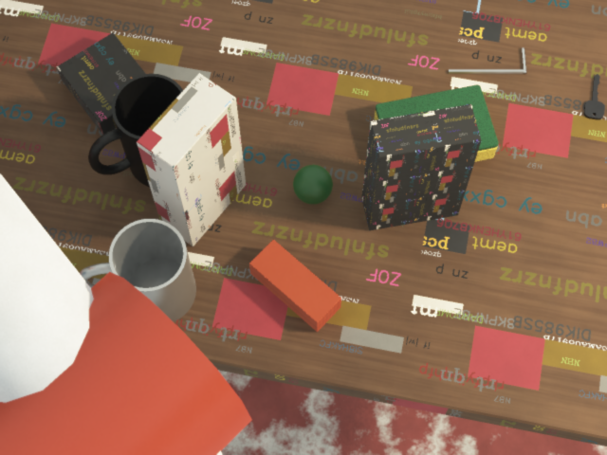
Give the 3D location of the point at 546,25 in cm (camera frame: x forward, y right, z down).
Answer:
(123.5, 26.4, -22.0)

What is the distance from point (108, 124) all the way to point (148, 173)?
0.162 meters

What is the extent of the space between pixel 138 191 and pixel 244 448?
3.005 ft

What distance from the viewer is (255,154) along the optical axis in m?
1.176

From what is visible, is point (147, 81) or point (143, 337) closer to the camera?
point (143, 337)

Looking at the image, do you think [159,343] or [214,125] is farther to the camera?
[214,125]

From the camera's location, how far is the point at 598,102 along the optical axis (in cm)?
119.4

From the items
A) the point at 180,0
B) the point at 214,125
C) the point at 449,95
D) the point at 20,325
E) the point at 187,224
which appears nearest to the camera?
the point at 20,325

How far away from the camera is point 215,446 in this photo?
1.888ft

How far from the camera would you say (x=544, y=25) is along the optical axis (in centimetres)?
123.5

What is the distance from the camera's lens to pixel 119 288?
0.570 meters

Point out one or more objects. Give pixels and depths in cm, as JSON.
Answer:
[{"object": "ball", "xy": [312, 184], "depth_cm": 112.1}, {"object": "block", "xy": [295, 285], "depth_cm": 108.9}]

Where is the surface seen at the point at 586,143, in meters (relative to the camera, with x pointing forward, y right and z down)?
(1.180, 0.293, -0.087)

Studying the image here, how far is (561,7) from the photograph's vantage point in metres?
1.244

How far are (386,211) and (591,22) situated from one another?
338mm

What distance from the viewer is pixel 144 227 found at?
3.448ft

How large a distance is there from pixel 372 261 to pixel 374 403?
0.916 metres

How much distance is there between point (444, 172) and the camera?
3.428 feet
